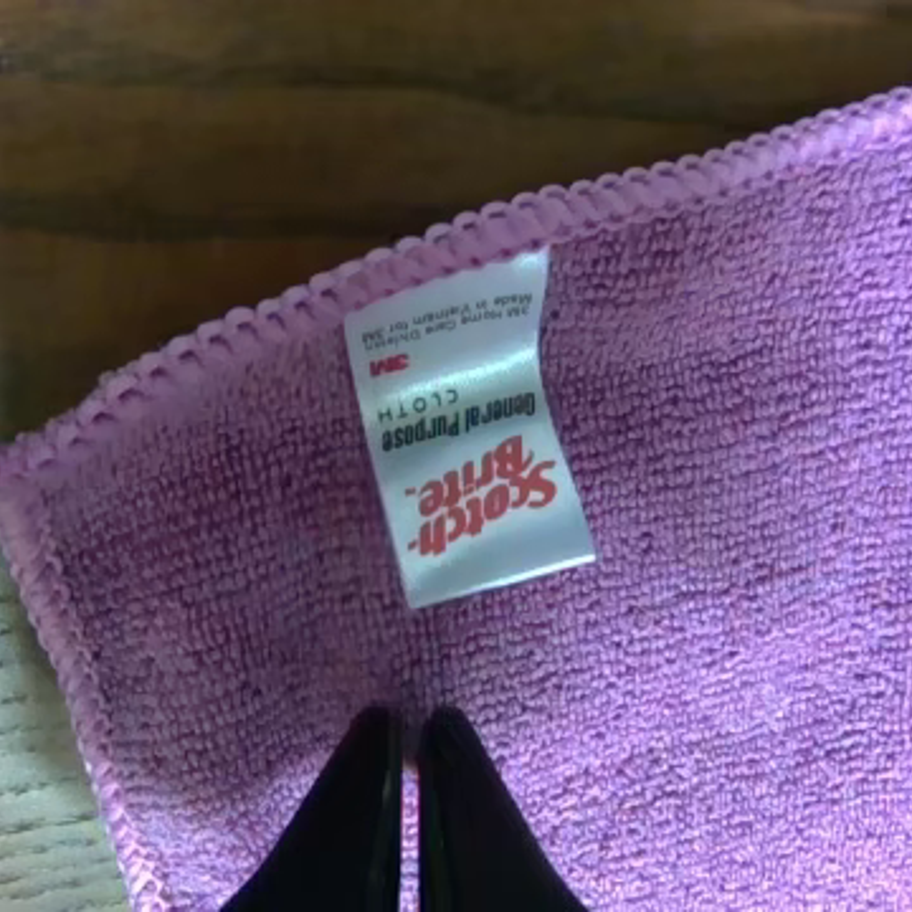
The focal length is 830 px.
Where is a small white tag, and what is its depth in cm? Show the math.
Location: (477, 485)
Edges: (442, 278), (503, 584)
Apparent span = √((503 - 442)² + (584 - 278)²) = 312 px
True span ≈ 3.6 cm
Distance from the camera = focal length × true span / apparent span = 830 × 3.6 / 312 = 9.6 cm
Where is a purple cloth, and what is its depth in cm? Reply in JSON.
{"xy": [847, 705], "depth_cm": 11.1}
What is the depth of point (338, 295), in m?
0.085
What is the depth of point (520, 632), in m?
0.099
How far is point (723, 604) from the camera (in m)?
0.103
